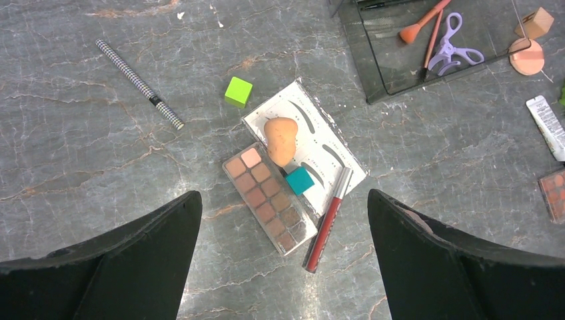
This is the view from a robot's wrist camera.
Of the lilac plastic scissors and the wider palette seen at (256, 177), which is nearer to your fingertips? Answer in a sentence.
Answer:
The fingertips lie closer to one of the lilac plastic scissors and the wider palette seen at (256, 177): the wider palette.
